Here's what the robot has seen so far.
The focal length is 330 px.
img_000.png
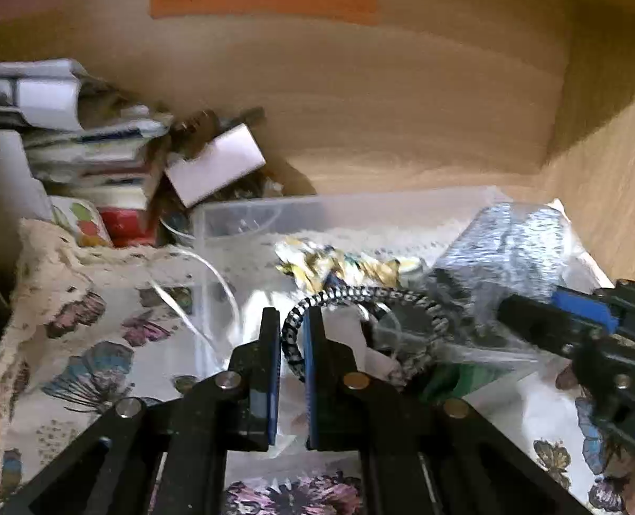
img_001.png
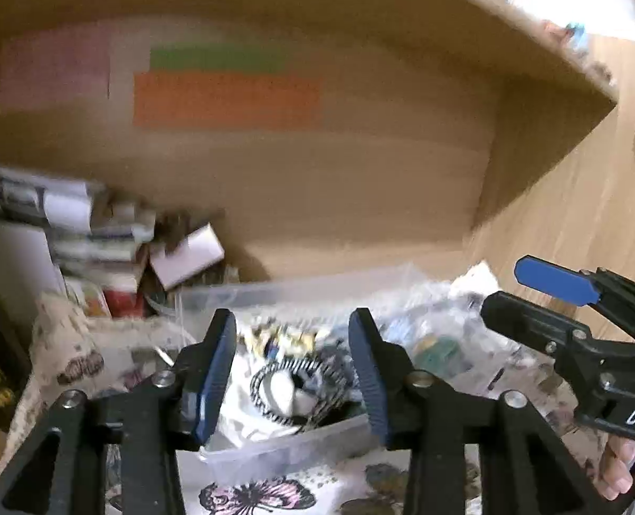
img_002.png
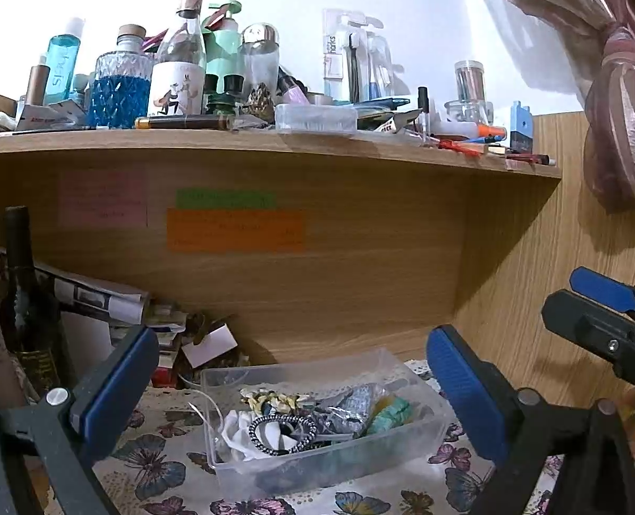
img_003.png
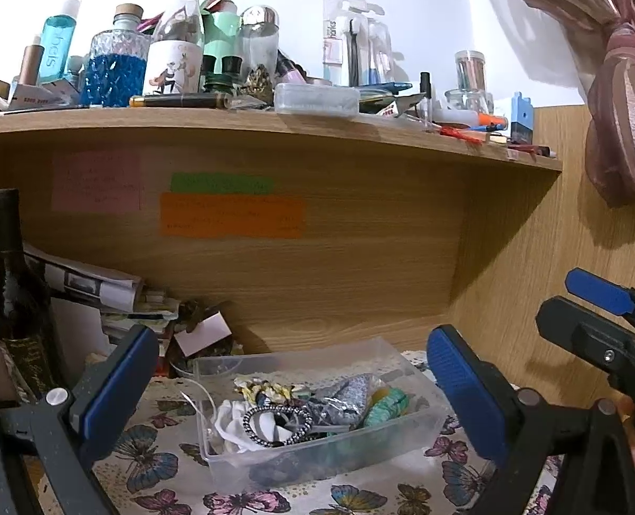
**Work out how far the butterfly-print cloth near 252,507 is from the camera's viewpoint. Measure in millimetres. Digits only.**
231

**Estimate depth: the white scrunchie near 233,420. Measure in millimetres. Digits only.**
291

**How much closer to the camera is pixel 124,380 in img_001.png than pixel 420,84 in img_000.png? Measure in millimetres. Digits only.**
61

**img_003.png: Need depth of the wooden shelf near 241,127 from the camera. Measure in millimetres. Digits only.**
222

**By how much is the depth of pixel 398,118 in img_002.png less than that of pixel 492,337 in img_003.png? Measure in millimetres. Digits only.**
249

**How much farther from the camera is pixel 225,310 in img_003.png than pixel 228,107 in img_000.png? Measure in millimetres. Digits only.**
213

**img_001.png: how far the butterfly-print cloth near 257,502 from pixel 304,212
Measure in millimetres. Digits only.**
329

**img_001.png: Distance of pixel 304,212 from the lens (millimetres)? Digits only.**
411

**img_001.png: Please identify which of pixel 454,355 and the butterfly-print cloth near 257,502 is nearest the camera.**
butterfly-print cloth near 257,502

